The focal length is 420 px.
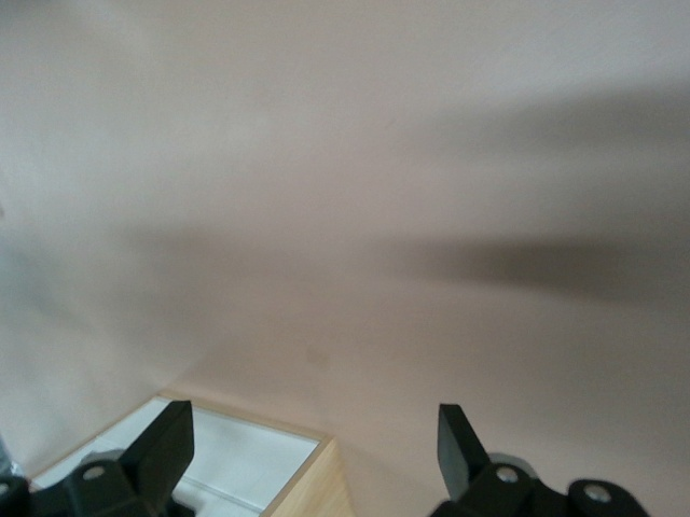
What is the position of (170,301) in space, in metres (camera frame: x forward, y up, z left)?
(0.552, -0.054, 0.235)

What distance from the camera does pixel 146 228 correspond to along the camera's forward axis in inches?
20.59

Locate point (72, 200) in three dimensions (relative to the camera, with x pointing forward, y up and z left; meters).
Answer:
(0.589, 0.085, 0.392)

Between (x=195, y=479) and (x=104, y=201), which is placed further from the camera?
(x=104, y=201)

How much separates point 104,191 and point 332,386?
0.389 meters

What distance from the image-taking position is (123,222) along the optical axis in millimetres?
544

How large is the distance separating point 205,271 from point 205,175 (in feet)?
0.393

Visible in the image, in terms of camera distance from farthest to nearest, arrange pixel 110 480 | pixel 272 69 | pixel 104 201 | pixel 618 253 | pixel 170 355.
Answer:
pixel 170 355
pixel 104 201
pixel 272 69
pixel 618 253
pixel 110 480

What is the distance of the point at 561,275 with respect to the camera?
11.70 inches

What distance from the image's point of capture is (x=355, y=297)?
0.397 metres

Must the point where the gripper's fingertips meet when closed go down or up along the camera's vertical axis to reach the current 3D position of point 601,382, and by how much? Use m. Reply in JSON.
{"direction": "down", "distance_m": 0.033}

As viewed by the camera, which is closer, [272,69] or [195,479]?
[272,69]

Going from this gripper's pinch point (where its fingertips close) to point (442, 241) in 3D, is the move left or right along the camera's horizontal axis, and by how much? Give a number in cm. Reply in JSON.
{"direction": "right", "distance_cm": 8.6}

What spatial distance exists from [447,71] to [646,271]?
188mm

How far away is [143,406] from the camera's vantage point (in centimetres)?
63.3

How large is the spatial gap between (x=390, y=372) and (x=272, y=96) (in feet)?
0.914

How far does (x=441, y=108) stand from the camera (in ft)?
0.975

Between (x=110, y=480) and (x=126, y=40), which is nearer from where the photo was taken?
(x=110, y=480)

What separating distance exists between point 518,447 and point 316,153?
0.314 meters

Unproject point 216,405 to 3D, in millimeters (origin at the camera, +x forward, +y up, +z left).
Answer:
(584, -205, 185)

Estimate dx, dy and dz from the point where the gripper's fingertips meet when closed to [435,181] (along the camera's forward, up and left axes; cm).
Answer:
(15.5, 12.0, -7.7)

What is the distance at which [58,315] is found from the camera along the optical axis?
2.460ft

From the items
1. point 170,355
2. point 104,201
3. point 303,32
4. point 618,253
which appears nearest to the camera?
point 618,253

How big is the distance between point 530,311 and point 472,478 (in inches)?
9.19

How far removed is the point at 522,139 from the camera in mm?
278

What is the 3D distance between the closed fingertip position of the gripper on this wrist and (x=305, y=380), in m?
0.321

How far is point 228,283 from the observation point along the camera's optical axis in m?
0.481
